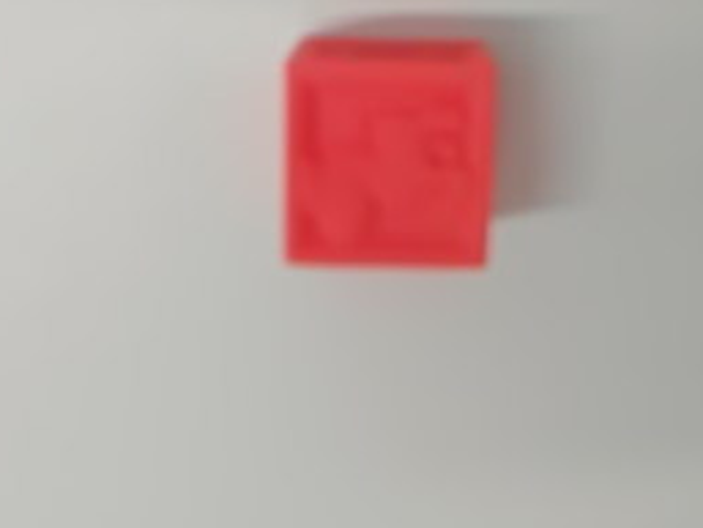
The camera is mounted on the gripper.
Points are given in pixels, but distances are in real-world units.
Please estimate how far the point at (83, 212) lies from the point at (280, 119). 66 mm
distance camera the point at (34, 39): 406 mm
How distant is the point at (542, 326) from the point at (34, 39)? 172 mm
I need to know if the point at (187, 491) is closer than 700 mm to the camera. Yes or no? yes
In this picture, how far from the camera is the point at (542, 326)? 420 mm
